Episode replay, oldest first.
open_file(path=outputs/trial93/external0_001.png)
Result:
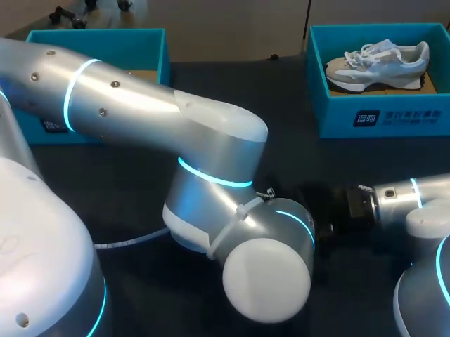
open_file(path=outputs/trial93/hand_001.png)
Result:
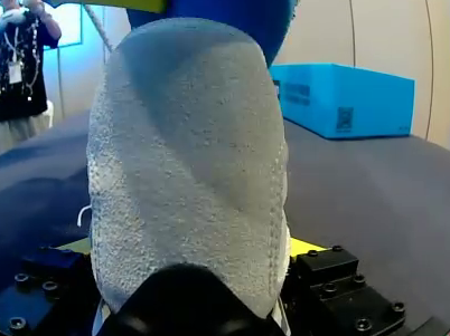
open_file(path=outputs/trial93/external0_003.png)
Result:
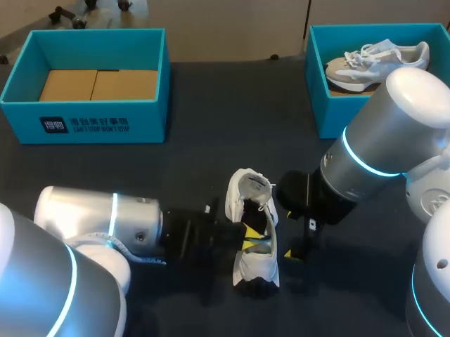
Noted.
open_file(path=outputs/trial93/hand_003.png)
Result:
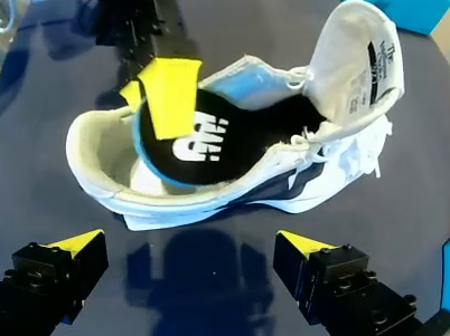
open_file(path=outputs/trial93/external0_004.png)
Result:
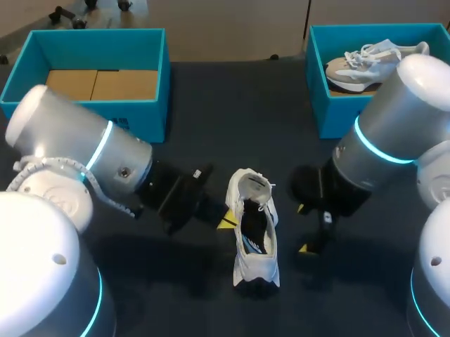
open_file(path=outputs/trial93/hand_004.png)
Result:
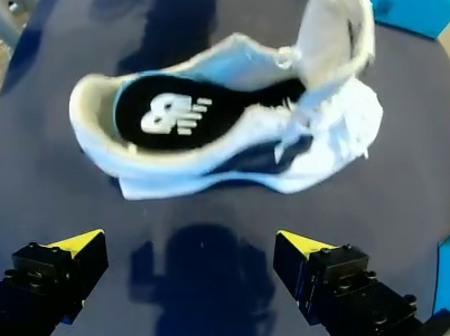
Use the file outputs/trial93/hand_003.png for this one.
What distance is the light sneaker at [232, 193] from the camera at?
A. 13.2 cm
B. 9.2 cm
A.
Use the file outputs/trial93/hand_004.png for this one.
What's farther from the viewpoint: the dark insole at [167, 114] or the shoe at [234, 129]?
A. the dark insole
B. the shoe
A.
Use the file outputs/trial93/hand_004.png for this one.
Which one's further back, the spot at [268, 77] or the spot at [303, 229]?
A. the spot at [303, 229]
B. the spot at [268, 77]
A.
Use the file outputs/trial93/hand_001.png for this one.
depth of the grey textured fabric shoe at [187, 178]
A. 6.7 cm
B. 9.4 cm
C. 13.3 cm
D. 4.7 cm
A.
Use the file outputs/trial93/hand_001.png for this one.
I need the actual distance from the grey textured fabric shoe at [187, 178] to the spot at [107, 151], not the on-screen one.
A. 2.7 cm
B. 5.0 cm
A.
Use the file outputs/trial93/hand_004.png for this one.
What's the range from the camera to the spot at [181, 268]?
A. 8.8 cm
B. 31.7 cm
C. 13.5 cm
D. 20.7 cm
D.
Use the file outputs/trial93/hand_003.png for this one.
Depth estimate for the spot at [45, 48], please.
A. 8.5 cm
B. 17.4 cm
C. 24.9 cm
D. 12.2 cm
C.
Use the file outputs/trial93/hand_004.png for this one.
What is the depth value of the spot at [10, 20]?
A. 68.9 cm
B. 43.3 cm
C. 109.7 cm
A.
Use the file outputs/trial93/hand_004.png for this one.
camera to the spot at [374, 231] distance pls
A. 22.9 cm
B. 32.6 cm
A.
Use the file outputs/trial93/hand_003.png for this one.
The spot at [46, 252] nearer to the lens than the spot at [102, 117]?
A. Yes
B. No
A.
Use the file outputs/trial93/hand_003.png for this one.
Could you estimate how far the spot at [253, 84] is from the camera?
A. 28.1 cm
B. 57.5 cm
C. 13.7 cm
C.
